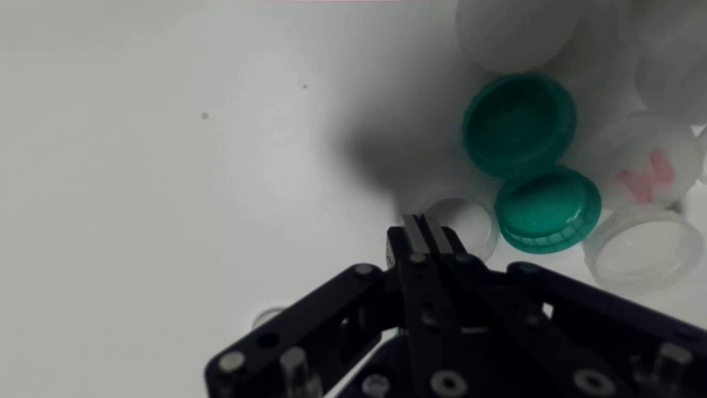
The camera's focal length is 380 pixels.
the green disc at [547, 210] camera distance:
6.4 inches
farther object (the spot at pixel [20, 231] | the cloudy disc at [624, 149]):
the spot at pixel [20, 231]
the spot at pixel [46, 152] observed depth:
7.0 inches
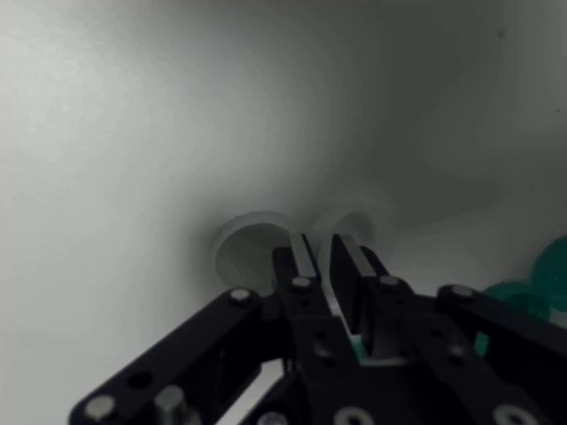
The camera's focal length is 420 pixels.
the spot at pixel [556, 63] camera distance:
7.2 inches
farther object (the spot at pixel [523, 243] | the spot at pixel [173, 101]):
the spot at pixel [523, 243]
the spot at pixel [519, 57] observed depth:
7.0 inches
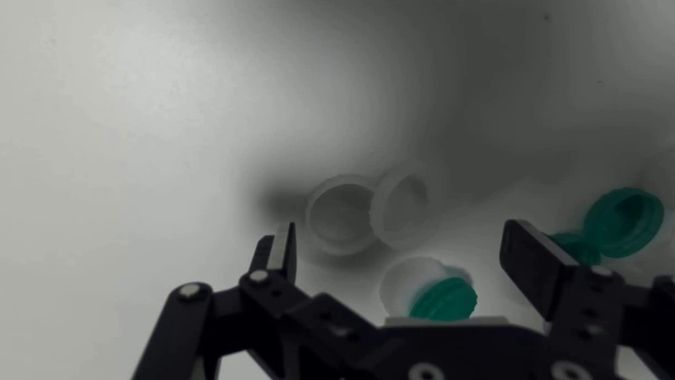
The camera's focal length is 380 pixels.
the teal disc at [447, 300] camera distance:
7.9 inches
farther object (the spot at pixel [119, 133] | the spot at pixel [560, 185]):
the spot at pixel [560, 185]
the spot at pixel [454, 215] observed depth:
8.1 inches
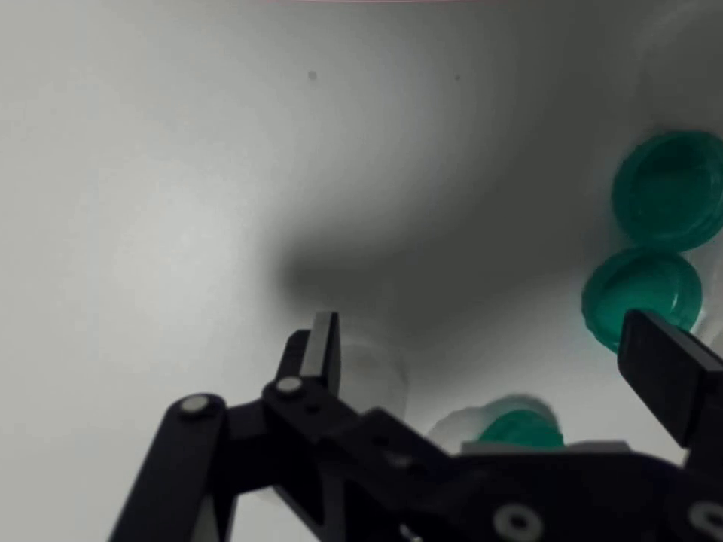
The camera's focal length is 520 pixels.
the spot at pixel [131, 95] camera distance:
6.2 inches
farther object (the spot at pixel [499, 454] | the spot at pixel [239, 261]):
the spot at pixel [239, 261]
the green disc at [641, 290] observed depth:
7.2 inches
